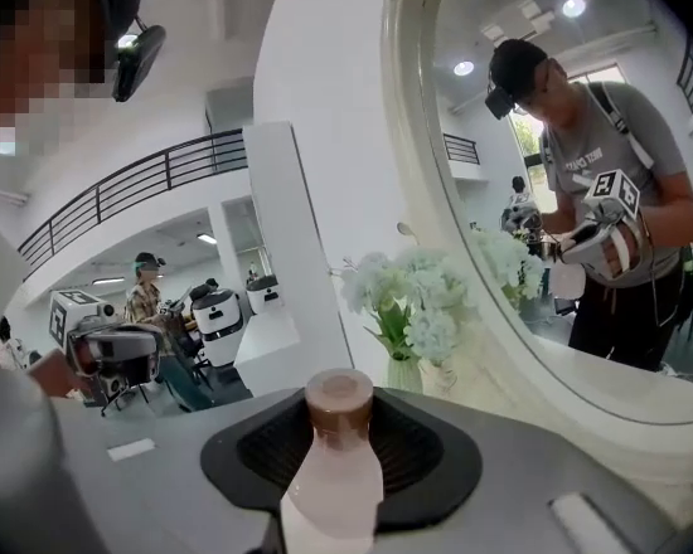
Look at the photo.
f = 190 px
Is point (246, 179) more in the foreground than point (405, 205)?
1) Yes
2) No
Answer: 2
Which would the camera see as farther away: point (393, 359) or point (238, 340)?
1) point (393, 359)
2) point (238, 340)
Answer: 2
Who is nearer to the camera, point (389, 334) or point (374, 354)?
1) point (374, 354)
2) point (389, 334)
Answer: 2
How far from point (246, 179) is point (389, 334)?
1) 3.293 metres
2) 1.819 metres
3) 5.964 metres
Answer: 1
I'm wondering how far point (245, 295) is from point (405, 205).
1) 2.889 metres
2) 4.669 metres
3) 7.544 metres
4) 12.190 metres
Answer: 1
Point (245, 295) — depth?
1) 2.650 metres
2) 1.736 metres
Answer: 1
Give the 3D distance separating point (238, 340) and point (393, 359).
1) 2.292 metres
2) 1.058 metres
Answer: 1
